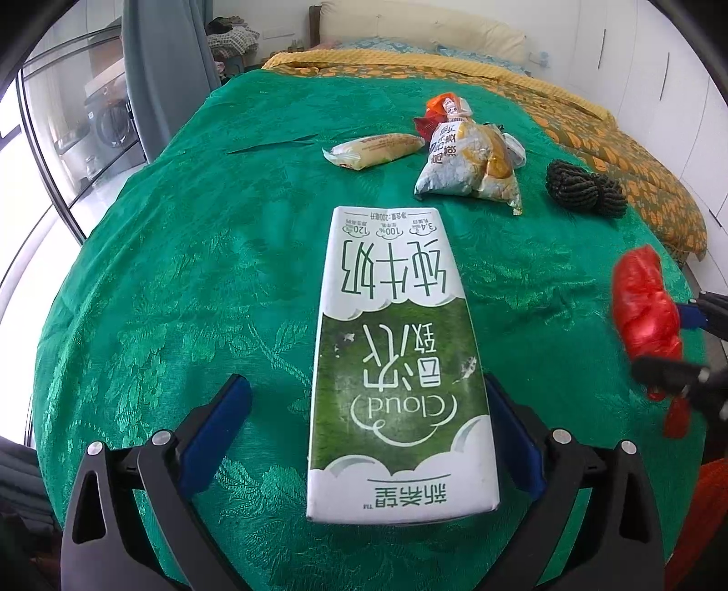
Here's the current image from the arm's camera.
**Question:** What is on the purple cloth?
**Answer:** The cloth is green; it holds a carton and wrapped packets.

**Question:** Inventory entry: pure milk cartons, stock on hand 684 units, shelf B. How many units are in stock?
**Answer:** 684 units

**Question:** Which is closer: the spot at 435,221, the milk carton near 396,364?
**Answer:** The milk carton near 396,364 is closest.

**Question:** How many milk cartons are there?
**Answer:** One

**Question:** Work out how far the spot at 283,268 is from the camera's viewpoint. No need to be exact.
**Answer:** The camera is 15 cm from the spot at 283,268.

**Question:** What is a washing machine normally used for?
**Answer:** It is used for washing clothes and linens.

